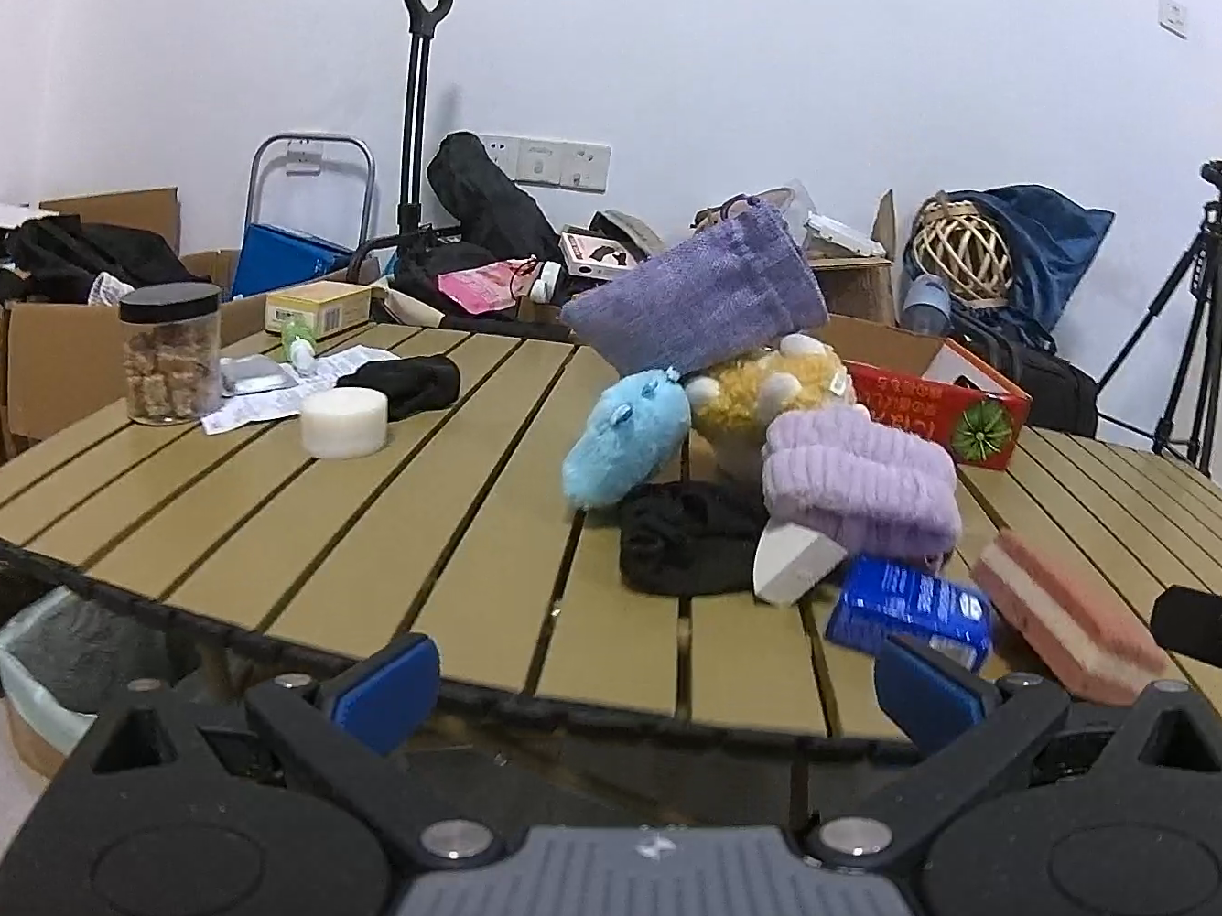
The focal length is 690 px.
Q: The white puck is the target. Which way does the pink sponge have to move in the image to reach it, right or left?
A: left
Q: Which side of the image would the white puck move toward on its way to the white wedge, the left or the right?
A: right
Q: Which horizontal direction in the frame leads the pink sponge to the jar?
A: left
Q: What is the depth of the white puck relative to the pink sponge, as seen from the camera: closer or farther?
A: farther
